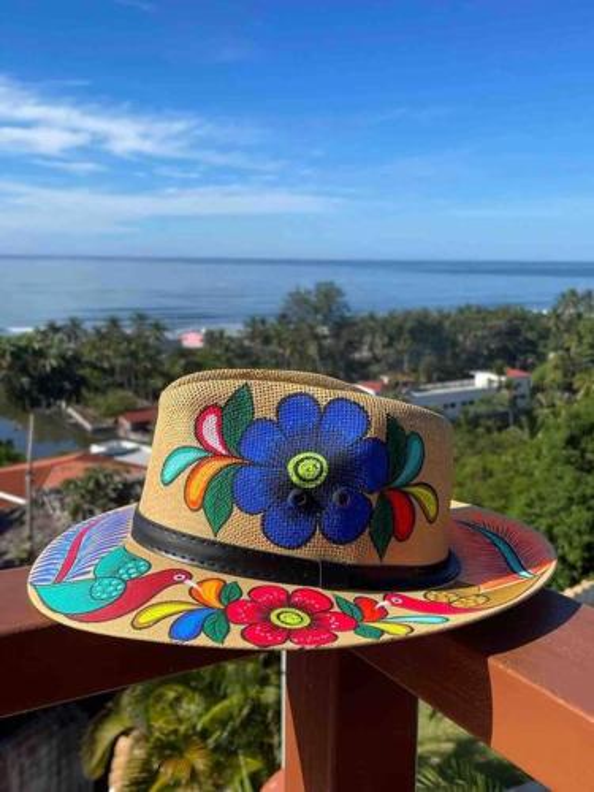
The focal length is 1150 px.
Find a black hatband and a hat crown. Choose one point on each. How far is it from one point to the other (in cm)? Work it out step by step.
Black hatband: at (287, 563), depth ≈ 73.2 cm
Hat crown: at (301, 468), depth ≈ 73.3 cm
Offset across the image ≈ 6.1 cm
Depth offset = 73.3 − 73.2 = 0.1 cm
Total distance = √(offset across the image² + depth offset²) = √(6.1² + 0.1²) = 6.1 cm
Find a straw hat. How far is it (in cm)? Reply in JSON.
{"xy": [290, 526], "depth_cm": 73.4}
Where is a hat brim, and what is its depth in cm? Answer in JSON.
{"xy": [276, 609], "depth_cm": 70.5}
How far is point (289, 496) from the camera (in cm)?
73.4
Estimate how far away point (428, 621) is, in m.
0.704
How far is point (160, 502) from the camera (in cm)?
76.5
